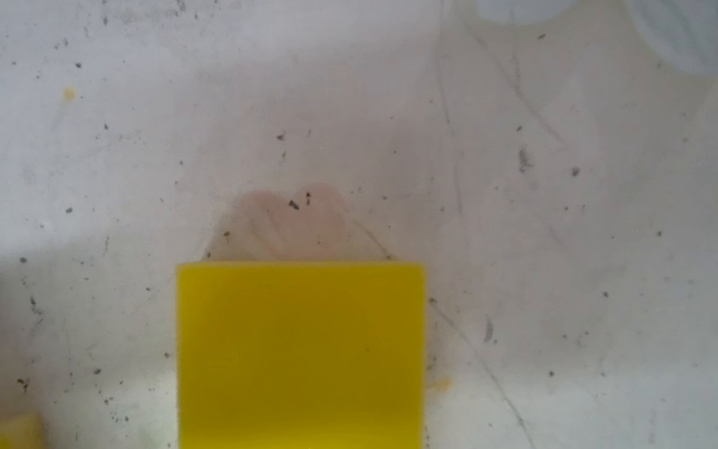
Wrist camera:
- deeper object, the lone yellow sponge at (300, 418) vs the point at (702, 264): the point at (702, 264)
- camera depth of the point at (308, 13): 14.3 cm
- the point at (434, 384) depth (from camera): 14.5 cm
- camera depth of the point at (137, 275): 13.2 cm
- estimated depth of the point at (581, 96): 15.5 cm
